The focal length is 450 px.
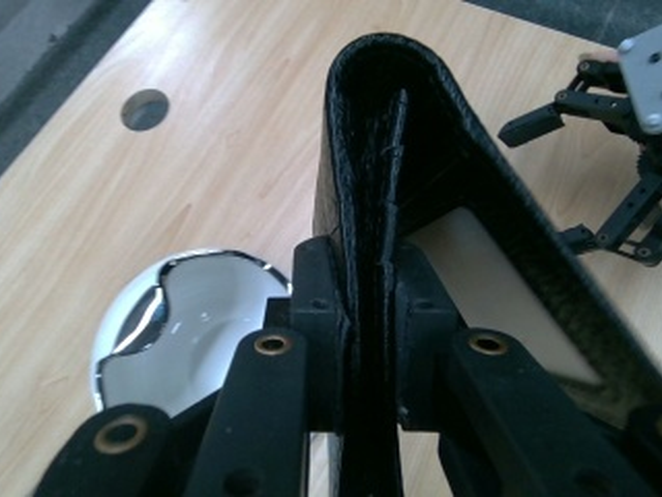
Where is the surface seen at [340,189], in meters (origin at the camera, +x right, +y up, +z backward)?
(0.002, 0.012, -0.095)

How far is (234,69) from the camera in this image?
43.9 centimetres

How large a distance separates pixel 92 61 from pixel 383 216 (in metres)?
1.427

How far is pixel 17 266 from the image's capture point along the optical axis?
0.380 meters

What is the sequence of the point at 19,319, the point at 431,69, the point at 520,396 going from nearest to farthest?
the point at 520,396
the point at 431,69
the point at 19,319

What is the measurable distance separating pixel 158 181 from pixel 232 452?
0.386 m

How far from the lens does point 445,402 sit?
7.7 centimetres

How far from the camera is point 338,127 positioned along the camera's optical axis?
0.323 ft

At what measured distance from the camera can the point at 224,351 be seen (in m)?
0.324

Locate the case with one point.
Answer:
(449, 156)

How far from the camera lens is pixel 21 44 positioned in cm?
126.0

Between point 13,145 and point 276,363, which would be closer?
point 276,363

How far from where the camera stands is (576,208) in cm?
36.5

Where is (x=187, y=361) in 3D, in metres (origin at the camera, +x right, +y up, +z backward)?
(-0.104, -0.082, -0.320)

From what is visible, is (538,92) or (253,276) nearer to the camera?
(253,276)

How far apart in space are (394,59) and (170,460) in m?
0.094

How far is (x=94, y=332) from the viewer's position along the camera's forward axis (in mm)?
355

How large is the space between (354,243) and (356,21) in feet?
1.382
